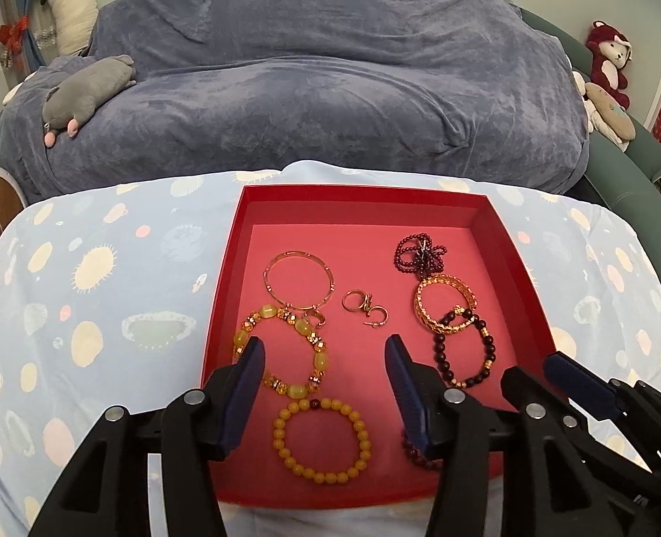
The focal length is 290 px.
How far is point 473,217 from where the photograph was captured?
0.278 meters

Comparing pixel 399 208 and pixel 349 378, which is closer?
pixel 349 378

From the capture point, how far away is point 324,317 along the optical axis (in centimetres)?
22.4

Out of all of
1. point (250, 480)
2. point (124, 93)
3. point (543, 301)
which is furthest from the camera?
point (124, 93)

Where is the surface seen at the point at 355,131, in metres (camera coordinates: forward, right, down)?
(0.674, 0.066, -0.349)

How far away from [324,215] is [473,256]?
15.7 centimetres

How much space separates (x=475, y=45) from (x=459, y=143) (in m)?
0.562

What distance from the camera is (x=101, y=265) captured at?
0.784ft

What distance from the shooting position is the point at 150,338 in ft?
0.658

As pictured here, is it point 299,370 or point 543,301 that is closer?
point 299,370

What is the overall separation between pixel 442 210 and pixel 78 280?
1.309 feet

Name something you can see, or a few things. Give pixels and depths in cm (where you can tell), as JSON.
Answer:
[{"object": "red tray", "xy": [504, 261], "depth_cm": 23.0}, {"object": "grey plush toy", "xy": [85, 90]}, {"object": "grey-blue blanket", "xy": [323, 79], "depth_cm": 66.8}, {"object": "dark bead bracelet", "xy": [468, 355]}, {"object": "yellow bead bracelet", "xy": [323, 441]}, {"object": "thin gold bangle", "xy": [298, 278]}]

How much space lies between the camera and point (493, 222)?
0.245 m

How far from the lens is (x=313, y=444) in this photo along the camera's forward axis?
165 mm

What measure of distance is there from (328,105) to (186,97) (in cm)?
41.0

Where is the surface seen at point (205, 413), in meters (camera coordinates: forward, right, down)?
(0.071, -0.036, 0.043)

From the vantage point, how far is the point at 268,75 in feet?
2.243

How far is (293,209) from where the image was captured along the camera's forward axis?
0.266 metres
